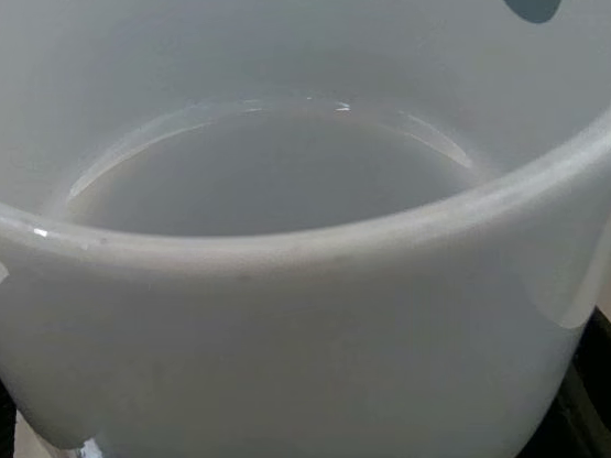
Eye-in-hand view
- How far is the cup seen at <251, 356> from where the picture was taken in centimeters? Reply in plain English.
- Approximately 5.6 cm.
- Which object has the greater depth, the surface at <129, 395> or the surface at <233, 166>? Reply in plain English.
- It would be the surface at <233, 166>.
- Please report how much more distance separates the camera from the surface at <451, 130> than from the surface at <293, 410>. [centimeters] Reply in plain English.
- Around 6.1 cm, I think.
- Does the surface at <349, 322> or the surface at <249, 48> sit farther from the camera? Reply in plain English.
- the surface at <249, 48>
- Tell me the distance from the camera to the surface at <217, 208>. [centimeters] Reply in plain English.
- About 12.2 cm from the camera.
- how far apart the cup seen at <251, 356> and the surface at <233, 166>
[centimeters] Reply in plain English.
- Best guess: 7.4 cm.
